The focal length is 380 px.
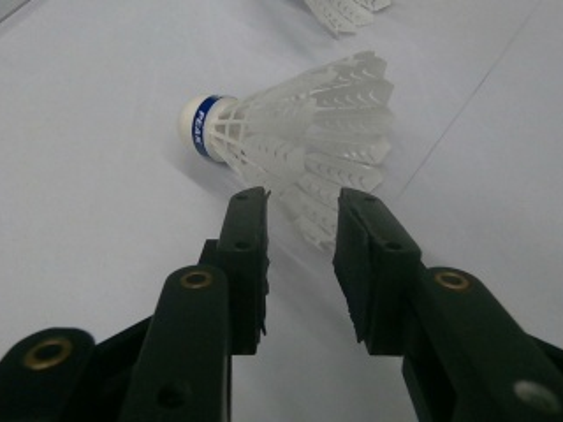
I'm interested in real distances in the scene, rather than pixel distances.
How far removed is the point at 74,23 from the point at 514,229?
246mm

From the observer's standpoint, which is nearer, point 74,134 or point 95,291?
point 95,291

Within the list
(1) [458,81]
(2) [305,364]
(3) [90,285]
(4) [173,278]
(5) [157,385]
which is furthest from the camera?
(1) [458,81]

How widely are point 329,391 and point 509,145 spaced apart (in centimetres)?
11.6

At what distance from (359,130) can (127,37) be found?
0.149 m

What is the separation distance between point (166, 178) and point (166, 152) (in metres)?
0.014

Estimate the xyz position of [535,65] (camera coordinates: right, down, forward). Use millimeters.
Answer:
(111, -64, 169)

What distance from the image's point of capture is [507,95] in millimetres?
163

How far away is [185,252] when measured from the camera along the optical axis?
147mm

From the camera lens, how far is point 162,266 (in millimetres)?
146

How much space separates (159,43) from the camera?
20.1cm

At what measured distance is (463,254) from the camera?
0.445 feet

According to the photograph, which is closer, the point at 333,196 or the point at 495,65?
the point at 333,196

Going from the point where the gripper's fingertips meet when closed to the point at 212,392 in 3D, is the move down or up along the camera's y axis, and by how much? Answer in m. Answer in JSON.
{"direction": "down", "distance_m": 0.017}

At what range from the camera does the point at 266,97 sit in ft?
0.427

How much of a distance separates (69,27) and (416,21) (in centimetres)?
19.1

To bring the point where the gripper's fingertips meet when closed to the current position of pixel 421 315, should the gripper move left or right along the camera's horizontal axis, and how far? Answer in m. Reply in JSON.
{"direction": "right", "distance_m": 0.019}

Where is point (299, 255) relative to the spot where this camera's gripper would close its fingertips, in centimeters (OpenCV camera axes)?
(0.1, 1.0, 2.8)

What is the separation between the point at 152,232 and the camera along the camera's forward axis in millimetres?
153

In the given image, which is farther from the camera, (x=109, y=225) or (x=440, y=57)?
(x=440, y=57)

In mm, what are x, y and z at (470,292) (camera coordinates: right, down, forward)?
(34, 15, 69)

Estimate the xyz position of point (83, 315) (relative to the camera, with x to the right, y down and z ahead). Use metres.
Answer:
(-0.074, 0.039, 0.140)

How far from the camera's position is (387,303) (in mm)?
77

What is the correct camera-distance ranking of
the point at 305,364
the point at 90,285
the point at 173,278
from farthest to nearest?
the point at 90,285, the point at 305,364, the point at 173,278

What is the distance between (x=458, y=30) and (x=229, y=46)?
0.111 m

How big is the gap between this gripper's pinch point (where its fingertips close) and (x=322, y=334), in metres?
0.039

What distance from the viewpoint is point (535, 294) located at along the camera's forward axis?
0.417ft
